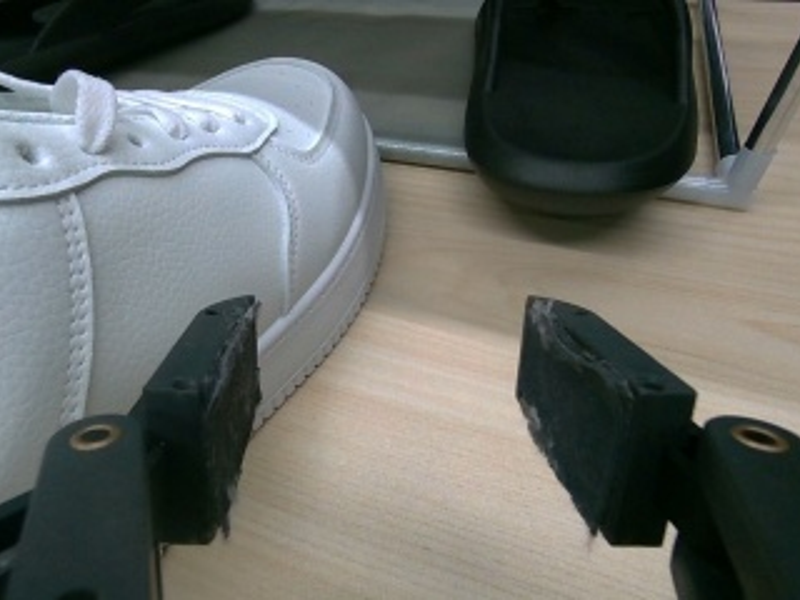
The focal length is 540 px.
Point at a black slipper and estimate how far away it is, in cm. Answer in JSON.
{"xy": [578, 118], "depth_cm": 22.3}
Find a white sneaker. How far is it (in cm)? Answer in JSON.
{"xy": [111, 206], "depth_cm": 11.2}
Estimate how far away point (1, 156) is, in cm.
9.6
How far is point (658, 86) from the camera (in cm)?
23.9
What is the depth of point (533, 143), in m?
0.208
